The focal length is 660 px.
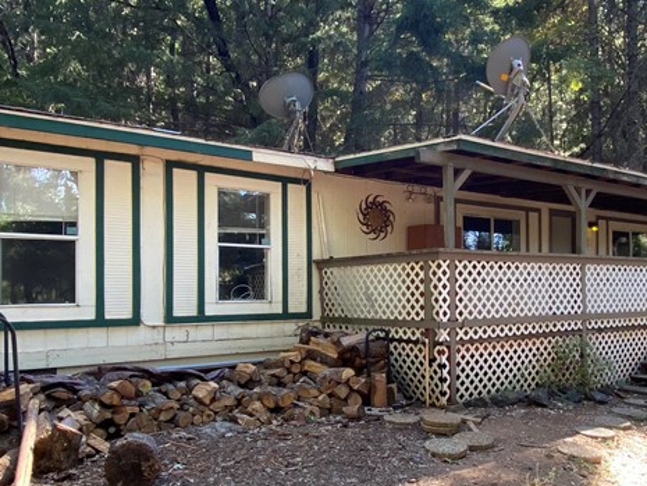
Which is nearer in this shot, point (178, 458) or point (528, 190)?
point (178, 458)

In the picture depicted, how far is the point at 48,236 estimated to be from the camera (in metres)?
7.10

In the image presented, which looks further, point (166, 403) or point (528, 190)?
point (528, 190)

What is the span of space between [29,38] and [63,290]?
1244 cm

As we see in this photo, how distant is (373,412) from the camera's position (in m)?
6.81

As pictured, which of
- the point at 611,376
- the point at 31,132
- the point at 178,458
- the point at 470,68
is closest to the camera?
the point at 178,458

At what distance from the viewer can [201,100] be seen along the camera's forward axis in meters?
17.2

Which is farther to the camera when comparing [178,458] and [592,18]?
[592,18]

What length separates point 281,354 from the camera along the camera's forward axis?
297 inches

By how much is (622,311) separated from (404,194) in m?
3.63

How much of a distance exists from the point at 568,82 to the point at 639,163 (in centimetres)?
299

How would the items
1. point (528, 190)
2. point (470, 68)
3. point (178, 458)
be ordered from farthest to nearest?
point (470, 68) → point (528, 190) → point (178, 458)

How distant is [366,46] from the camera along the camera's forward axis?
16.8 metres

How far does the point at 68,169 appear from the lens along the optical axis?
285 inches

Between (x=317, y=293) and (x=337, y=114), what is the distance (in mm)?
10196

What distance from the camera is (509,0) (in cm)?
1923

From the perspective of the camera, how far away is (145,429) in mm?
5936

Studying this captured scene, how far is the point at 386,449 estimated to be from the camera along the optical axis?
5558 millimetres

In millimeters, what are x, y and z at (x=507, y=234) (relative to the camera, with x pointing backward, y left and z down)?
(-11582, -3342, -133)

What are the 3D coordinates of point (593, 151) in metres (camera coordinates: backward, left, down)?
(-17.71, -7.53, -2.52)

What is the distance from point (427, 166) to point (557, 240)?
439cm

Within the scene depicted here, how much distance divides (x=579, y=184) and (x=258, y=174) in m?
4.40

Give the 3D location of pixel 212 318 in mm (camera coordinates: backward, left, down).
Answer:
(-7982, 1288, 917)
